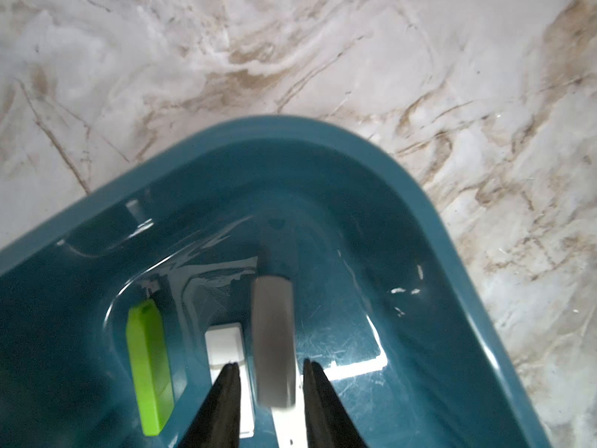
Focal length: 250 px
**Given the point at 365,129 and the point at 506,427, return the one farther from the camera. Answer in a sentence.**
Comparing how far the point at 365,129 and the point at 506,427 are from the camera, the farther is the point at 365,129.

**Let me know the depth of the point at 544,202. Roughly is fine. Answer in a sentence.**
Seen from the camera, the point at 544,202 lies at a depth of 139 millimeters.

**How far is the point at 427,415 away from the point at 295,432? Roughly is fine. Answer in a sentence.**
The point at 427,415 and the point at 295,432 are 68 millimeters apart.

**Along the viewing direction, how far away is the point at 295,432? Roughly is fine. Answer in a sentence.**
The depth of the point at 295,432 is 124 millimeters.

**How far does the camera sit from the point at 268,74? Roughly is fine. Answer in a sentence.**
The estimated depth of the point at 268,74 from the camera is 125 millimeters.

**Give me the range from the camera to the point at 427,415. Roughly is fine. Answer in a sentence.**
Along the camera's viewing axis, the point at 427,415 is 132 millimeters out.

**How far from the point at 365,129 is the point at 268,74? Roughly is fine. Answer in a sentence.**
The point at 268,74 and the point at 365,129 sit about 55 millimeters from each other.

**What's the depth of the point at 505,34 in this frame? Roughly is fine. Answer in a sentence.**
Along the camera's viewing axis, the point at 505,34 is 134 millimeters out.

